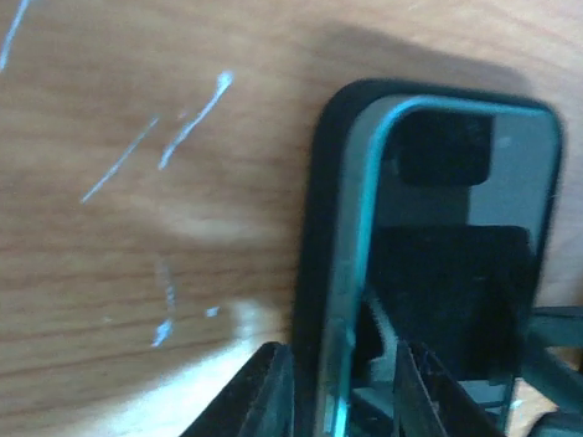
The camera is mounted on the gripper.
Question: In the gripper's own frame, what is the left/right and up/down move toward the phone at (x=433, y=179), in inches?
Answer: right: 0.7 inches, then up: 1.2 inches

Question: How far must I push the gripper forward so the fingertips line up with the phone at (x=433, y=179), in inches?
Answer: 0.9 inches

